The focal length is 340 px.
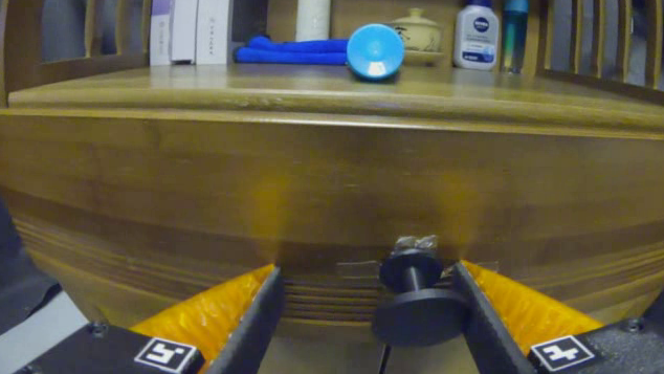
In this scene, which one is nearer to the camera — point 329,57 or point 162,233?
point 162,233

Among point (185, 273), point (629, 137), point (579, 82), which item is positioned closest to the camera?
point (629, 137)

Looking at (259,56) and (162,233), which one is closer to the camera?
(162,233)

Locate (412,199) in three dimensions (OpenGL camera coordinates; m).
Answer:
(0.032, -0.006, -0.134)

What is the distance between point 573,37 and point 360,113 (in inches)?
15.72

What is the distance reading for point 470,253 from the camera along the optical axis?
14.6 centimetres

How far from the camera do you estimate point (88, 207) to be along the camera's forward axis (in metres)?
0.151

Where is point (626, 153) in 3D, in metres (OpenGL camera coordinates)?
(0.144, 0.012, -0.118)

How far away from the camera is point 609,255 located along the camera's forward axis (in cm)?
14.6

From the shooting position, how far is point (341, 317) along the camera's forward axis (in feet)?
0.535

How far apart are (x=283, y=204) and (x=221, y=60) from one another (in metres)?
0.247

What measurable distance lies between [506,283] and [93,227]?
20.9 cm

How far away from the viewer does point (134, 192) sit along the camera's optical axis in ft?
0.466

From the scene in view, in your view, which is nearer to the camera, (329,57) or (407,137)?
(407,137)

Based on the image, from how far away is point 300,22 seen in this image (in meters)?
0.385

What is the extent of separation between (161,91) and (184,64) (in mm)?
220

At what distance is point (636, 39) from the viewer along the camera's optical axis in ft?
0.669

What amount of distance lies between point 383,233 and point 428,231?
0.77 inches

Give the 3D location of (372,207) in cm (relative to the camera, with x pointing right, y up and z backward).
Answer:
(1.6, -1.0, -13.7)

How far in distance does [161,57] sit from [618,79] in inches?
19.91

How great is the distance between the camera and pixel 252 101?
0.128 metres

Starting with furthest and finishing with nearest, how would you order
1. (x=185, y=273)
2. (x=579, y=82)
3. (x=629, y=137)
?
(x=579, y=82) → (x=185, y=273) → (x=629, y=137)

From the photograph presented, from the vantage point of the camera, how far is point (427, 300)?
112 mm
